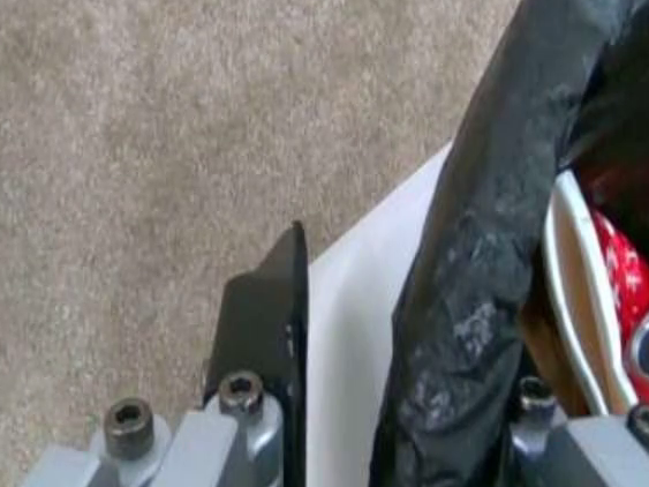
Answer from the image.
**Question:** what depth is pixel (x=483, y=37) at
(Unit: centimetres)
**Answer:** ~42.9 cm

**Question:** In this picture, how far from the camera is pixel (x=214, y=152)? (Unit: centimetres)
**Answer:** ~32.7 cm

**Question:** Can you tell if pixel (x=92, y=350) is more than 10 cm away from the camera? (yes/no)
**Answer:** yes

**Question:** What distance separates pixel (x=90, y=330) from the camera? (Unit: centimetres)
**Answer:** ~28.7 cm

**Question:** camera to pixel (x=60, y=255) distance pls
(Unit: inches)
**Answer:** ~11.2 in

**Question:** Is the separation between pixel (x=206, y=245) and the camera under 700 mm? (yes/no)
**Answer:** yes

